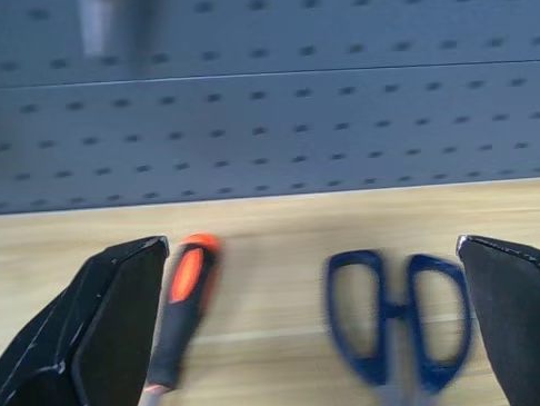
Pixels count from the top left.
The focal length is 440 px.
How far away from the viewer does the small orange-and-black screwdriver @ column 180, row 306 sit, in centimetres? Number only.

22.5

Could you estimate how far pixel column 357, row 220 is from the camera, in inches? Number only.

11.0

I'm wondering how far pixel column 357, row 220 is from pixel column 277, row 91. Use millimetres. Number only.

98

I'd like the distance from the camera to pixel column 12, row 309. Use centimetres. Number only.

24.8

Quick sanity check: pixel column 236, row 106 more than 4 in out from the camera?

yes

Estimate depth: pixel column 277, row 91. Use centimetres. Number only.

23.5

